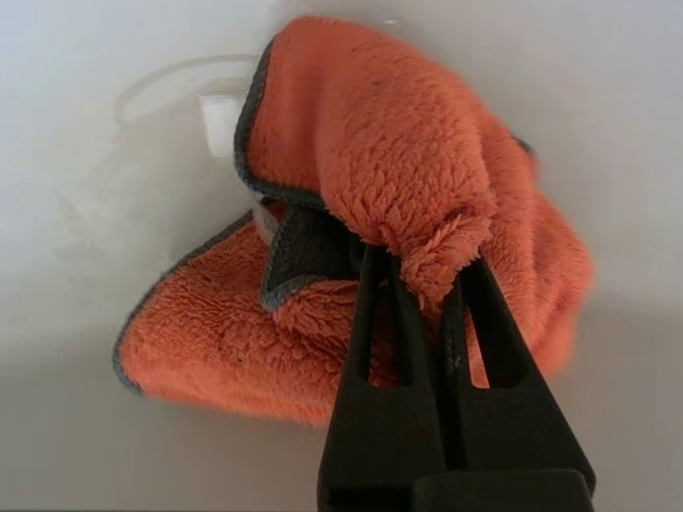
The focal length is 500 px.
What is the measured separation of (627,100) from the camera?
6.83 inches

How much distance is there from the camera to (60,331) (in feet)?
0.640

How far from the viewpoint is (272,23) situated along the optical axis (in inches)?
6.50

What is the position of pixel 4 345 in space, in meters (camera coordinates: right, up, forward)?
(-0.127, -0.034, 0.195)

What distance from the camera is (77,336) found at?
19.6 cm

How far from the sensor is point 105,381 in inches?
7.52

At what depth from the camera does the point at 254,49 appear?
16.7 cm

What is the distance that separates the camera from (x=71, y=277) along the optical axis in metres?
0.188

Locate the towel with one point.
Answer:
[375,169]

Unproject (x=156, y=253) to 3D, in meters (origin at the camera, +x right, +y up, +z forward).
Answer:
(-0.068, 0.001, 0.188)

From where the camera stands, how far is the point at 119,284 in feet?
0.625
